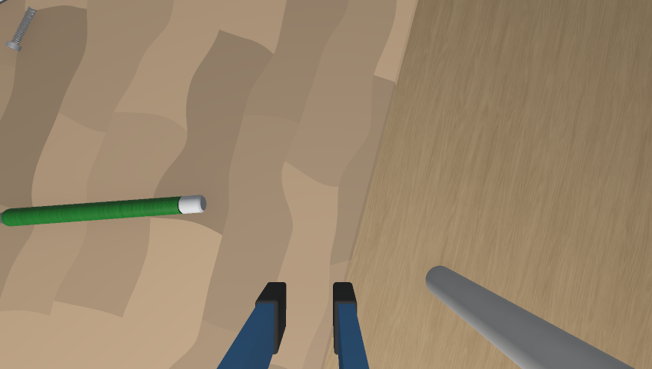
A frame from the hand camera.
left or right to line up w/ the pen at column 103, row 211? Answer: left
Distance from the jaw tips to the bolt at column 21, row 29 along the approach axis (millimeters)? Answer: 20
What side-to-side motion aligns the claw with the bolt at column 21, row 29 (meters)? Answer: 0.182 left
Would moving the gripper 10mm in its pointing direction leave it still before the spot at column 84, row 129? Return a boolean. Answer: True
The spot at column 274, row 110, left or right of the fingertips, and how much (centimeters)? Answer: 2.5 left
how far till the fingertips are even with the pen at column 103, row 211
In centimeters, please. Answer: 1.2
